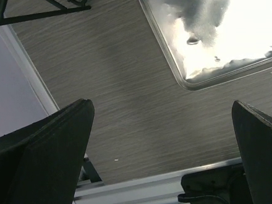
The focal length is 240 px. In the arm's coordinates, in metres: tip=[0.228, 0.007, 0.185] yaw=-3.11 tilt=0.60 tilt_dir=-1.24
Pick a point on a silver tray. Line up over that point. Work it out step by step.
Silver tray: pixel (235, 4)
Spot straight below the gripper: (189, 48)
Offset right in the picture ≈ 0.051 m
Offset up in the picture ≈ 0.054 m
Picture right, in the arm's axes = (cos(yaw), sin(yaw)) = (cos(-3.11), sin(-3.11)) = (-1.000, -0.032)
Picture up, in the arm's axes = (-sin(yaw), cos(yaw)) = (0.032, -1.000)
Move = offset right * picture right + offset up * picture up = 0.051 * (-1.000, -0.032) + 0.054 * (0.032, -1.000) = (-0.049, -0.056) m
New position = tip + move = (0.228, 0.007) + (-0.049, -0.056) = (0.179, -0.049) m
Length of the move = sqrt((-0.049)^2 + (-0.056)^2) = 0.074 m
Lined up before moving (within 0.02 m)? 0.074 >= 0.02, so no
